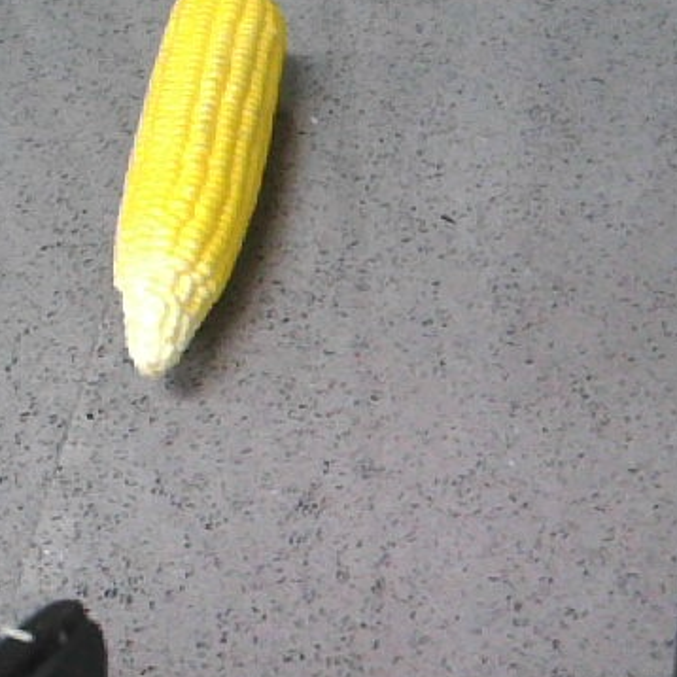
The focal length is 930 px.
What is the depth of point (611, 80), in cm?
40.4
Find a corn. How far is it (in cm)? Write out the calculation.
Position in the image: (203, 138)
Opposite edges: (131, 160), (258, 192)
Size in pixels = sqrt((258 - 131)**2 + (192 - 160)**2) = 131 px
Real size ~ 4.5 cm
Distance = focal length * real size / size in pixels = 930 * 4.5 / 131 = 31.9 cm
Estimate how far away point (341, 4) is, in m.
0.443
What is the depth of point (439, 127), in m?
0.391
